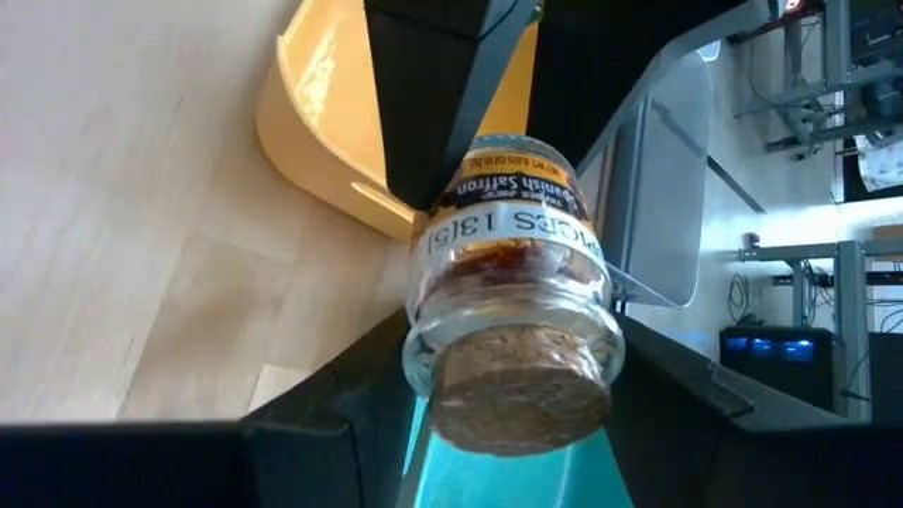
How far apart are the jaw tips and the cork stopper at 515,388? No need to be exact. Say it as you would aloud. four centimetres
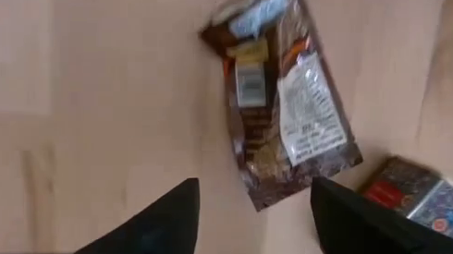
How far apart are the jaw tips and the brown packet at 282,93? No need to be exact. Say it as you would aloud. eight centimetres
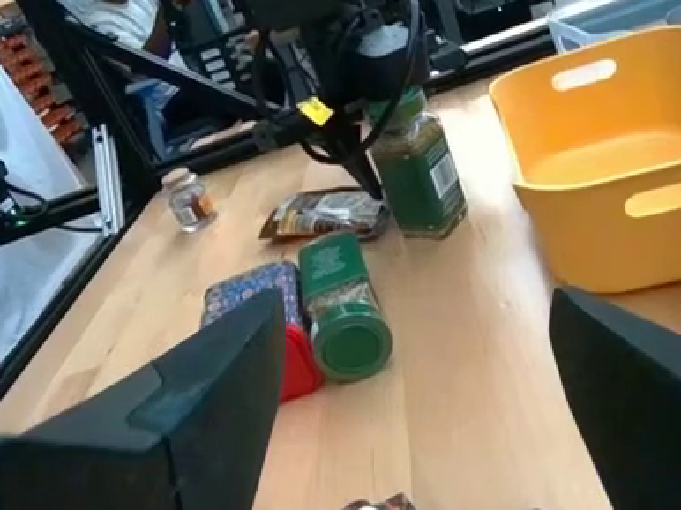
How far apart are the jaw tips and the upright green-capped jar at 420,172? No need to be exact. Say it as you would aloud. thirty centimetres
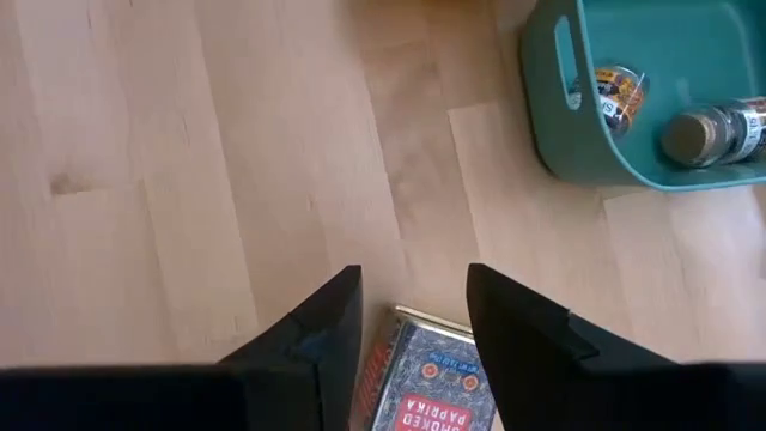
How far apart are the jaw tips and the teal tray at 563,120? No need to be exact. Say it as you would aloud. sixteen centimetres
